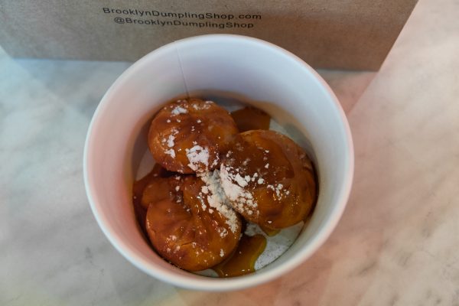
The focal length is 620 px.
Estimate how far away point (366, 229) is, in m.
0.265
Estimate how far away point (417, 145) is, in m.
0.281
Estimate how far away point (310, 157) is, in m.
0.260
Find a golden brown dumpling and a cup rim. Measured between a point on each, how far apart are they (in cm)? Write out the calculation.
Golden brown dumpling: at (268, 179), depth ~ 24.2 cm
Cup rim: at (204, 280), depth ~ 21.8 cm
Gap in the image plane ~ 4.2 cm
Depth gap = 24.2 - 21.8 = 2.4 cm
Distance = sqrt(gap in the image plane**2 + depth gap**2) = sqrt(4.2**2 + 2.4**2) = 4.8 cm
